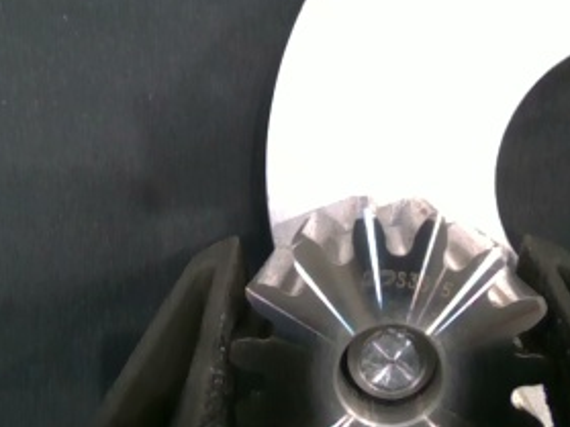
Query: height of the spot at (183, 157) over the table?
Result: 0.0 cm.
